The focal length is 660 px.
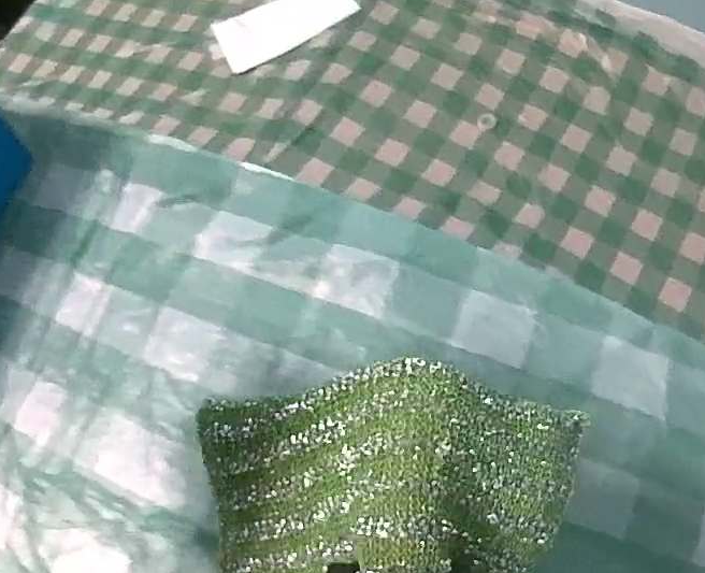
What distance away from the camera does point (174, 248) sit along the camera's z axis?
0.342 m

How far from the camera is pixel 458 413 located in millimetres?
120

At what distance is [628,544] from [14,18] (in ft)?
4.776

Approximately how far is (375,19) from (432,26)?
7.4 cm

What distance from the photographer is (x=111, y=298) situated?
13.18 inches

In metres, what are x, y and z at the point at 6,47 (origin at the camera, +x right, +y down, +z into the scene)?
(-0.563, -0.417, 0.941)

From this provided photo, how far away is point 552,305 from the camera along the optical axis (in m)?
0.306

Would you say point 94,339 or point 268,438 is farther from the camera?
point 94,339

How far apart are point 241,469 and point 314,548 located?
0.080 ft

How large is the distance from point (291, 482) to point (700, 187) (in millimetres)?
728

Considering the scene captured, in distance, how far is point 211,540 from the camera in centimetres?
27.6

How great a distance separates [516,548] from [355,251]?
8.89 inches

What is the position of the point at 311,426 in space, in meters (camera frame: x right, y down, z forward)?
(-0.008, 0.028, 0.130)

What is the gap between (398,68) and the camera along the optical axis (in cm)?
80.6

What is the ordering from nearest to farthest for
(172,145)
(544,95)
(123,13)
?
(172,145) < (544,95) < (123,13)

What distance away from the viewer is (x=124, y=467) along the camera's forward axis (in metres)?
0.296

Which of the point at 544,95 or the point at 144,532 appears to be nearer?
the point at 144,532

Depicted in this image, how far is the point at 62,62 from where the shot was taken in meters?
0.922

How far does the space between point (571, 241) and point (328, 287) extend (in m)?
0.446

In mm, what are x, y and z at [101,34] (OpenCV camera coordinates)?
(-390, -408, 939)

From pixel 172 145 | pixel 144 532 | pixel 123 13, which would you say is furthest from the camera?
pixel 123 13

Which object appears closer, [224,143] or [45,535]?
[45,535]

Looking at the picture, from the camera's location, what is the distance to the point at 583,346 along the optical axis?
0.296 metres
